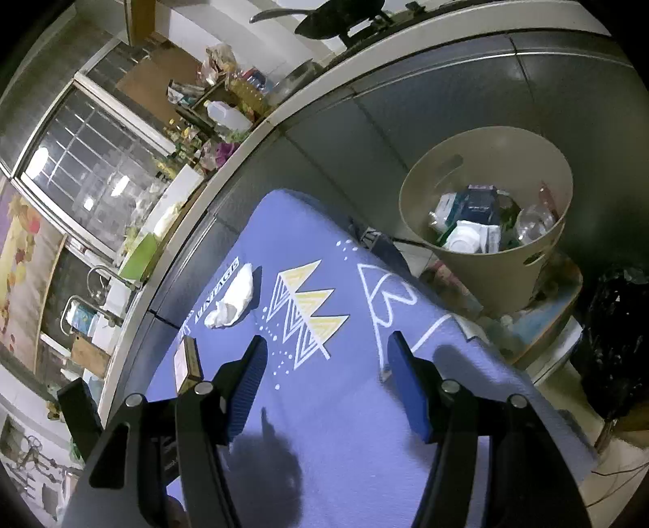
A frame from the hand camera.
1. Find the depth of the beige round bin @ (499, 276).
8.0 in
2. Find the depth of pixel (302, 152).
31.8 in
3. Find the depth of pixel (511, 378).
4.0 in
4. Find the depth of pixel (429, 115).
14.9 in
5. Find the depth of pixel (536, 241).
5.7 in
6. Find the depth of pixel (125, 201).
38.3 in
